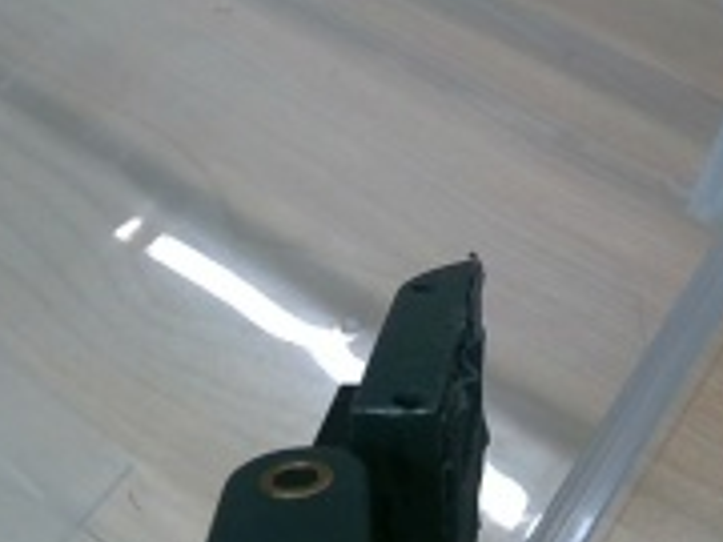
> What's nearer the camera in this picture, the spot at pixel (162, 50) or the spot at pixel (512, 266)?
spot at pixel (512, 266)
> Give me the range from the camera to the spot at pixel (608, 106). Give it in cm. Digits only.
22.6
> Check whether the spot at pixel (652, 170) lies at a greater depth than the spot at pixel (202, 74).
Nope
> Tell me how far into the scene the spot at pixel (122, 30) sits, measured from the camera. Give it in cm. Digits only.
26.9
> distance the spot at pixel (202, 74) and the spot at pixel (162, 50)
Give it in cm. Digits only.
1.6
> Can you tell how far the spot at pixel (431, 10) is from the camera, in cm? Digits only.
25.4
